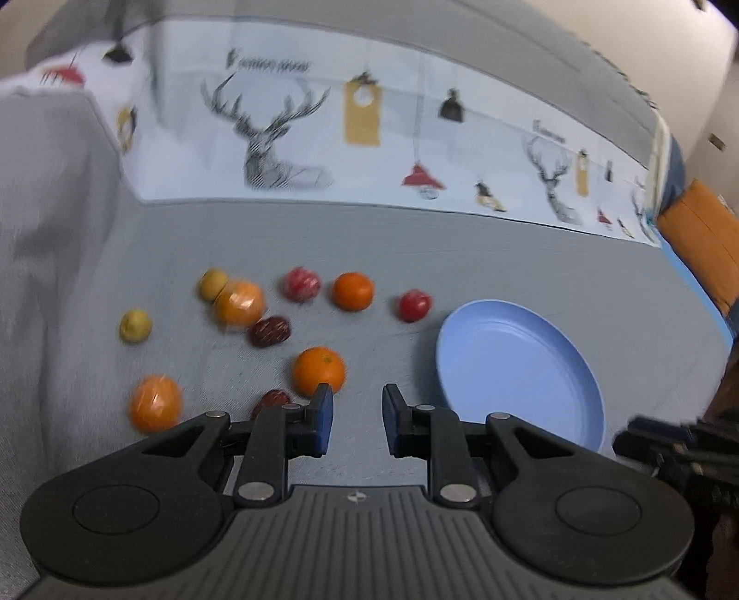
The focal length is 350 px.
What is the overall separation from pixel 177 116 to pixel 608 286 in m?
0.78

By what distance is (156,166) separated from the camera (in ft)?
1.20

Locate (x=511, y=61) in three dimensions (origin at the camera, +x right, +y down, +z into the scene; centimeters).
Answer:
(31.0, -50.5, 51.3)

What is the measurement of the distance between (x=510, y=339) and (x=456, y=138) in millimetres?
397

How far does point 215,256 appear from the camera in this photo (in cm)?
31.8

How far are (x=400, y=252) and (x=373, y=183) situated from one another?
0.15 meters

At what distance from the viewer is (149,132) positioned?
36.7cm

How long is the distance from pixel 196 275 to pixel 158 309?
5.2cm

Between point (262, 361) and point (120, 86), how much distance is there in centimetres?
37.3

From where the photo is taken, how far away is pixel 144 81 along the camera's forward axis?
32.6 centimetres

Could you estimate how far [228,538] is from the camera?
0.04 meters

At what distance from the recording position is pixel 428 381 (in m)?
0.29

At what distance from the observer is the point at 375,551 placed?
45 mm

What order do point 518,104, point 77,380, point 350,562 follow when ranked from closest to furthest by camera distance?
1. point 350,562
2. point 77,380
3. point 518,104

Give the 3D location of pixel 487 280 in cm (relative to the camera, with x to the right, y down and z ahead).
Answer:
(16.3, -3.6, 41.6)

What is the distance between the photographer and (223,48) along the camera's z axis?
0.36m

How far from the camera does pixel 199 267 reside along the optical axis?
30.2cm

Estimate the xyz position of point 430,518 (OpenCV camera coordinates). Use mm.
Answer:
(13, 38, 53)

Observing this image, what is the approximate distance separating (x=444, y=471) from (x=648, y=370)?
544 millimetres

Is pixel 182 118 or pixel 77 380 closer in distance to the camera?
pixel 77 380

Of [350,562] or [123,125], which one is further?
[123,125]

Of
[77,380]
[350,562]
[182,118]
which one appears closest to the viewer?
[350,562]

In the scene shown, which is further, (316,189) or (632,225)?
(632,225)
